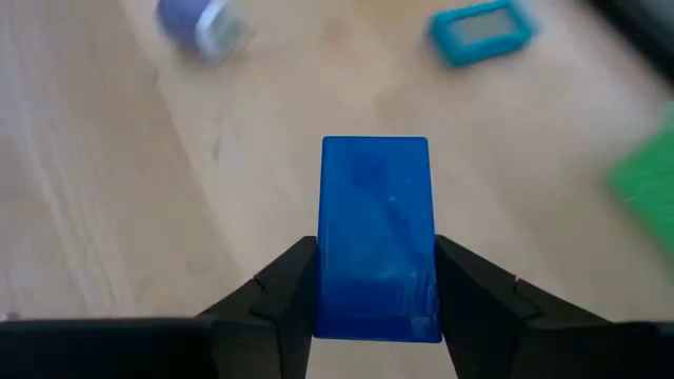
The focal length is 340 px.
The blue block @ (377,291) measures 0.035 metres across.
The distance from the camera to the blue block @ (377,291) is 0.098 metres.
The longest measurement of the blue block @ (377,291) is around 0.064 metres.
